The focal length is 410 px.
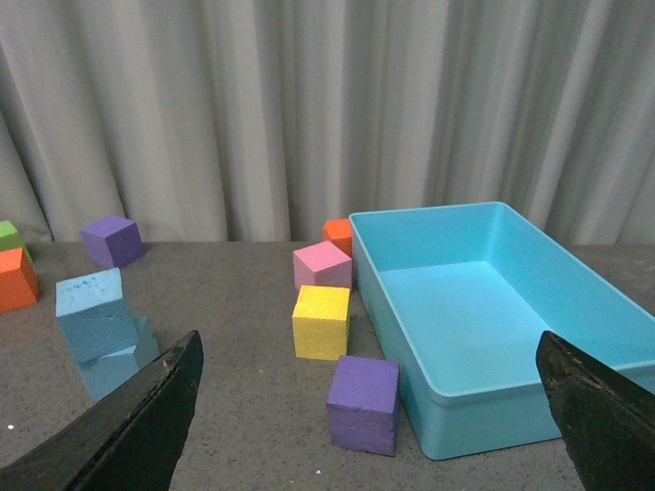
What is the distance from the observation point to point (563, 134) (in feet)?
2.04

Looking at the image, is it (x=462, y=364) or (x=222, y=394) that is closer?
(x=222, y=394)

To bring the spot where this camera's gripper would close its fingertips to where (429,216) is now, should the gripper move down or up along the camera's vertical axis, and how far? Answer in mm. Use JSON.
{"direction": "up", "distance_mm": 73}

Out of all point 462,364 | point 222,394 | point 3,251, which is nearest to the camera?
point 222,394

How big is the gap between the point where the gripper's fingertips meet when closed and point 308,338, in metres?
0.36

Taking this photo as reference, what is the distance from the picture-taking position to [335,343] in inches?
17.85

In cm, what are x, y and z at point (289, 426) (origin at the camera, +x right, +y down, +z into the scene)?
(-3.8, 17.1, 39.4)

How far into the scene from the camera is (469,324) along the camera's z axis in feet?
1.70

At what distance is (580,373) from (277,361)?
16.25 inches

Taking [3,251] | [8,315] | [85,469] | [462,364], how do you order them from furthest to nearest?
[3,251]
[8,315]
[462,364]
[85,469]

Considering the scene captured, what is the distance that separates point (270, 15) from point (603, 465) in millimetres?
623

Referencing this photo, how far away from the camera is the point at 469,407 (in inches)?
12.44

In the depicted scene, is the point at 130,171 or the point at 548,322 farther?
the point at 130,171

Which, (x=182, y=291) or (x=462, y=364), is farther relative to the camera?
(x=182, y=291)

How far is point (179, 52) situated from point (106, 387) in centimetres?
44.3

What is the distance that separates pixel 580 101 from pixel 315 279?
47.3 cm

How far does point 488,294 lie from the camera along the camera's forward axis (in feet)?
1.88

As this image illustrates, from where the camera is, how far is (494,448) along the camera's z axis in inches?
14.34

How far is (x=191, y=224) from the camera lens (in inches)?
27.50

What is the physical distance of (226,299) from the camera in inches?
22.54

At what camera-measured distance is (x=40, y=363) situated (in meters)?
0.47

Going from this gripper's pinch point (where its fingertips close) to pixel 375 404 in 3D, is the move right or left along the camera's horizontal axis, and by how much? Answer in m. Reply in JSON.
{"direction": "right", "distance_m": 0.032}

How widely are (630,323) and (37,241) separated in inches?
34.69

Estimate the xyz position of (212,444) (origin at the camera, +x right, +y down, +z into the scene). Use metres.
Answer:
(-0.108, 0.181, 0.379)

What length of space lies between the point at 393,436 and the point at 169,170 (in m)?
0.52

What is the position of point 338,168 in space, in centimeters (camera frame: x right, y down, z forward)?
(1.6, -13.4, 66.2)

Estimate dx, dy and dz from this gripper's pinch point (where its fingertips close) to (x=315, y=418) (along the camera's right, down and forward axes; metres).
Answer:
(-0.020, 0.144, 0.300)
